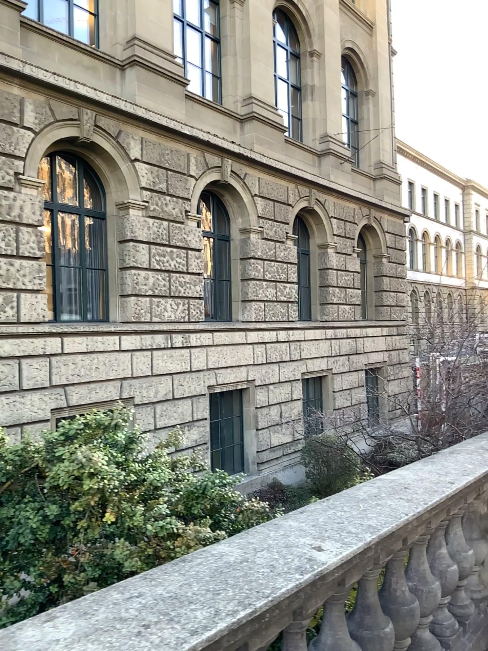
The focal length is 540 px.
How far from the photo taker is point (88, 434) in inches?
95.3

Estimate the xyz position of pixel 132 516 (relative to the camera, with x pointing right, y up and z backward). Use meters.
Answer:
(-0.47, -0.84, -2.29)

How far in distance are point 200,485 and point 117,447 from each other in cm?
44

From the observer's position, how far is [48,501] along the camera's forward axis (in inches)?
94.6

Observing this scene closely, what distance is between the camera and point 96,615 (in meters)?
1.14

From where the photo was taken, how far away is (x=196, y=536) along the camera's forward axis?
7.04ft

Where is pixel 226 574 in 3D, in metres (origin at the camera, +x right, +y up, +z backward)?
(-0.04, -0.65, -1.36)

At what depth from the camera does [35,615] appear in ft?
3.94

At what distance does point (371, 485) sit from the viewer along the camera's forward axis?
2.24 metres

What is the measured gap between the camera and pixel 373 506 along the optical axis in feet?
6.42

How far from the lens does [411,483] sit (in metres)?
2.27

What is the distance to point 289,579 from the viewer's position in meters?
1.36

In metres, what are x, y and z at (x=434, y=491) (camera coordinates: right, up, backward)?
(0.77, -0.70, -2.18)

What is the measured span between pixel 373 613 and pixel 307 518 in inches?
22.9
